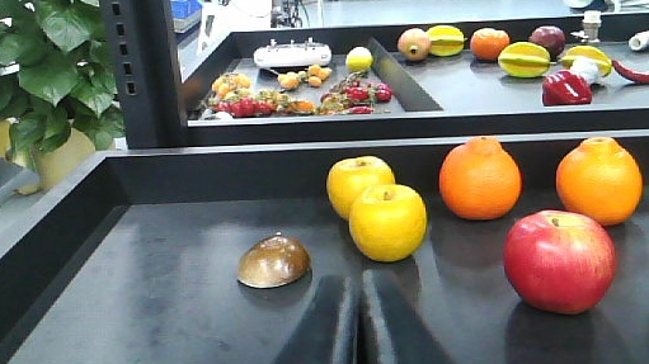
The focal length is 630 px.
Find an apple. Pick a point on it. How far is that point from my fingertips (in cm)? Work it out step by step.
Where the fingertips would meet: at (360, 319), depth ≈ 12.0 cm
Apple: at (558, 251), depth ≈ 54.5 cm
Ahead = object depth − fingertip depth = 54.5 − 12.0 = 42.5 cm
Right of the fingertips ≈ 17.2 cm
Down from the fingertips ≈ 4.6 cm
Total distance = √(ahead² + right² + down²) = √(42.5² + 17.2² + 4.6²) = 46.1 cm
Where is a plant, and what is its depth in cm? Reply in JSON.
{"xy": [38, 71], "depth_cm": 205.5}
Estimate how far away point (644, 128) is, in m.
0.911
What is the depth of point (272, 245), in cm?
65.7
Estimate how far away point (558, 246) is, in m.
0.547
